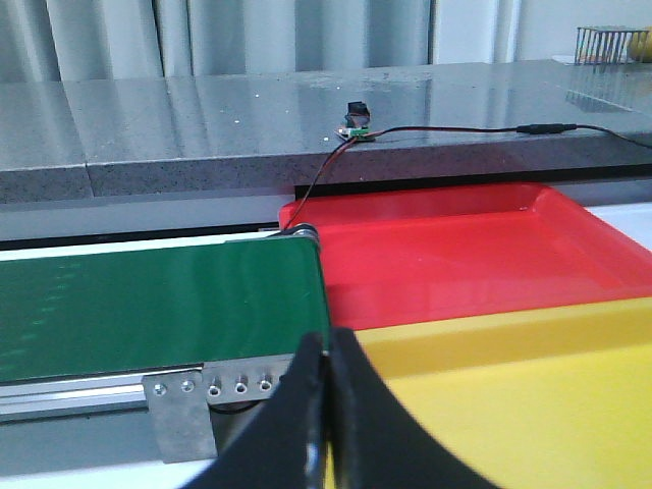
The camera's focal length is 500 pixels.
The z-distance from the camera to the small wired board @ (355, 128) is 0.588 meters.
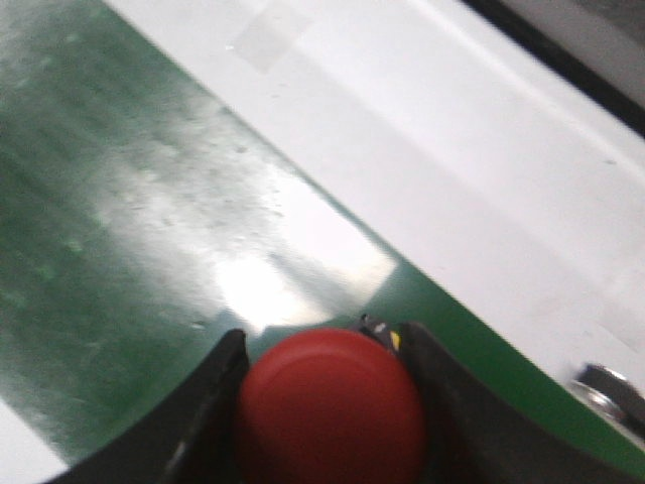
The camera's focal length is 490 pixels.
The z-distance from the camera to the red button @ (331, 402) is 0.092 meters.
